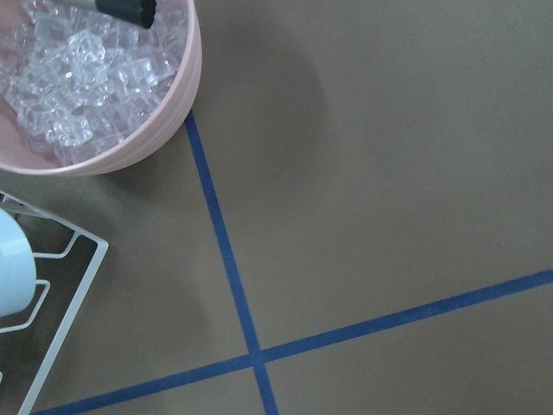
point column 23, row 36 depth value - 31 centimeters
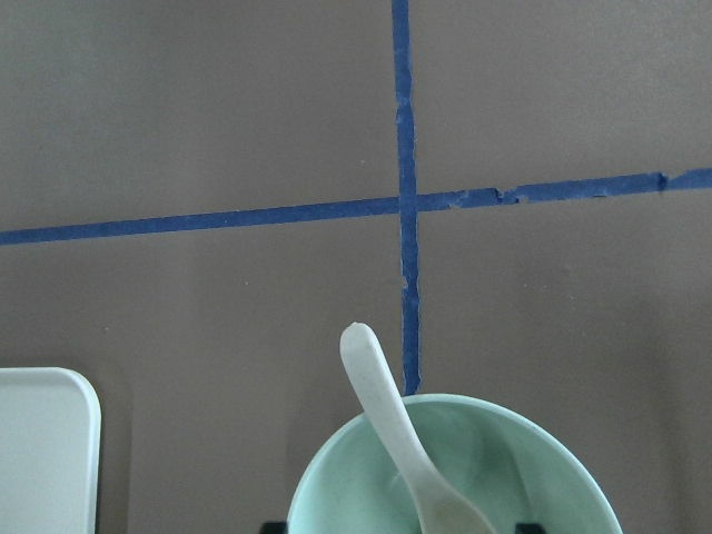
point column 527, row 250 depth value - 27 centimeters
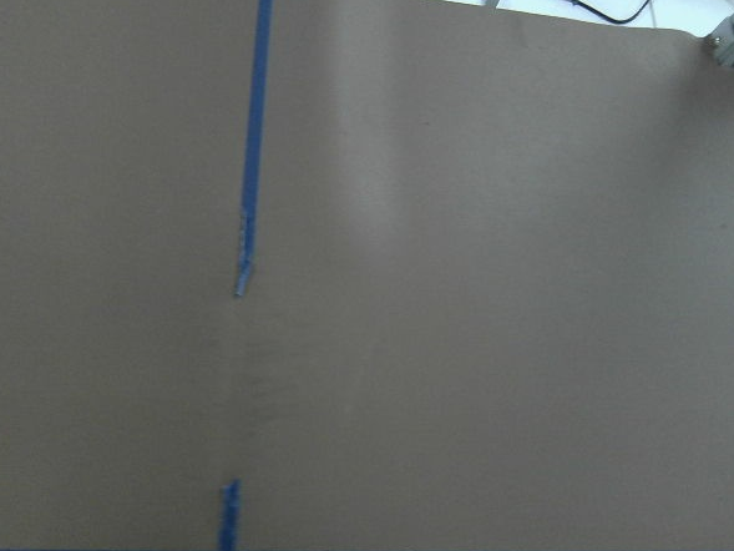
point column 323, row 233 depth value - 37 centimeters
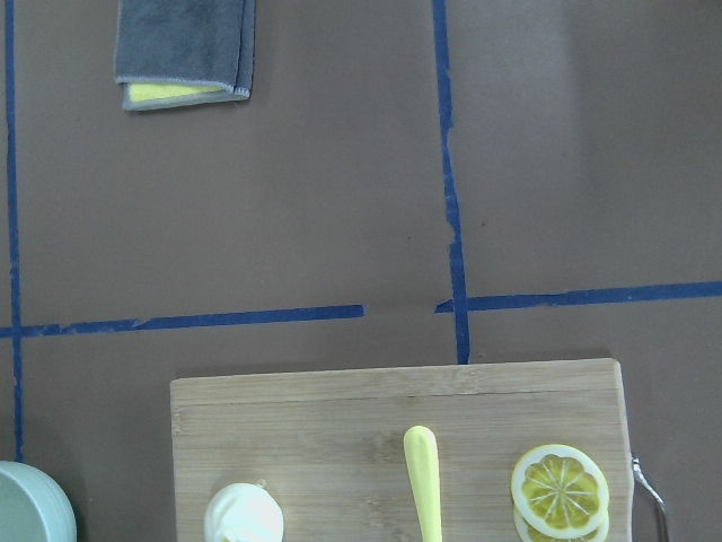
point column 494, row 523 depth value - 35 centimeters
